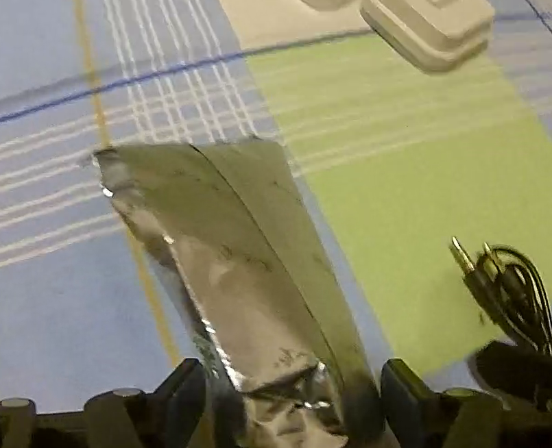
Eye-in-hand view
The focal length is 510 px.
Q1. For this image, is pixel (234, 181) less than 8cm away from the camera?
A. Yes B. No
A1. B

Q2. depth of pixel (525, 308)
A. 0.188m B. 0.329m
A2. A

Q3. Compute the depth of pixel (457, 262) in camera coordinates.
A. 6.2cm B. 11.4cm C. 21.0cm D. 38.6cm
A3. C

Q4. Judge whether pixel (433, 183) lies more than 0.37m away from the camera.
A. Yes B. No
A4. B

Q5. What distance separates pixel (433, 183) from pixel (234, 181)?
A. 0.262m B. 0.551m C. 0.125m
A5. C

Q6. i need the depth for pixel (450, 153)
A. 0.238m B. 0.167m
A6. A

